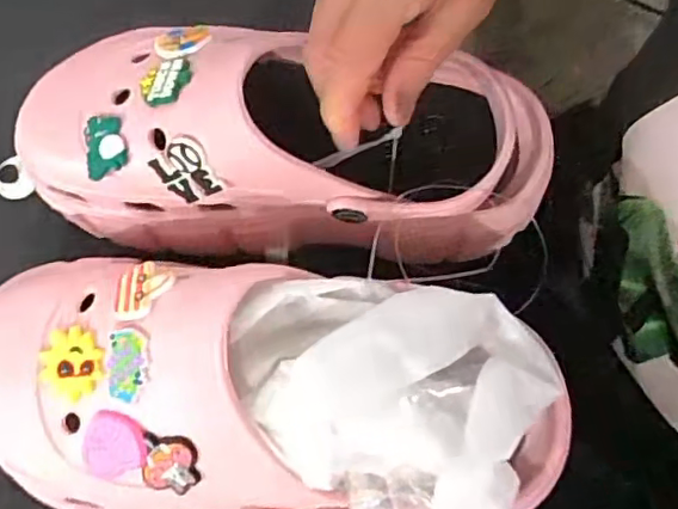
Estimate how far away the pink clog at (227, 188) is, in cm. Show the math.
Opposite edges: (13, 136), (554, 153)
True span ≈ 25.4 cm
Apparent span = sqrt((554 - 13)^2 + (153 - 136)^2) = 541 px
Focal length ≈ 670 px
Depth = focal length * true span / apparent span = 670 * 25.4 / 541 = 31.5 cm
